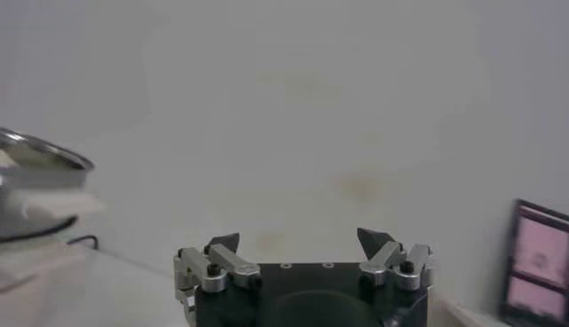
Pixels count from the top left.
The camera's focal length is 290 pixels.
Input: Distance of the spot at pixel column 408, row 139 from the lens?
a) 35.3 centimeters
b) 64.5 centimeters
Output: b)
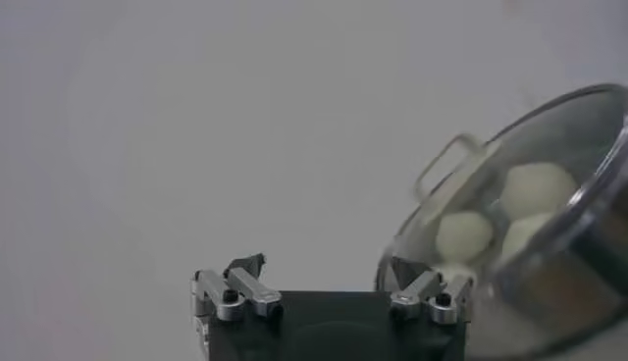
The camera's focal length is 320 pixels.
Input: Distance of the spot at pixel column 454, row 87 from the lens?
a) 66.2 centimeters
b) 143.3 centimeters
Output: a)
